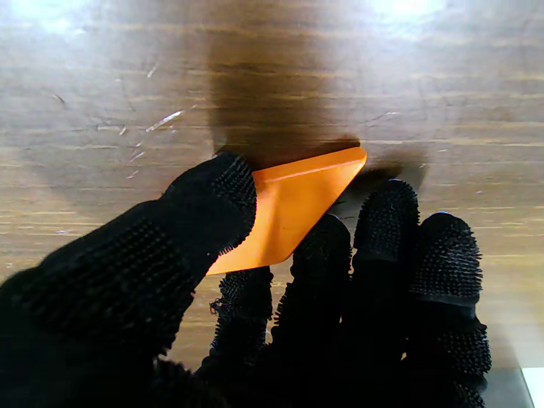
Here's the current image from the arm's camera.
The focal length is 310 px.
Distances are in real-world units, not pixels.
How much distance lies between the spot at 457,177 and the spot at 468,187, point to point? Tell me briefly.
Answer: About 0.3 in, straight-line.
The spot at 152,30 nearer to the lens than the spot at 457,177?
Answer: Yes.
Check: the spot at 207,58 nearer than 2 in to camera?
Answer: No.
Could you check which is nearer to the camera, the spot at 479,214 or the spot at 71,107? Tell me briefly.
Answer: Should be the spot at 71,107.
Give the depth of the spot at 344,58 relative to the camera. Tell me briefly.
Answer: Roughly 2.8 in.
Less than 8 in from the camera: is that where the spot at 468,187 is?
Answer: Yes.
